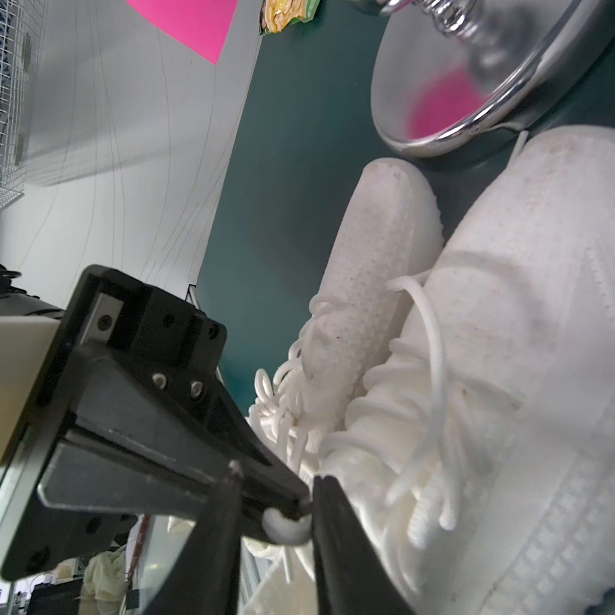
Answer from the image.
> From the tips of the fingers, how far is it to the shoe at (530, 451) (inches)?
3.3
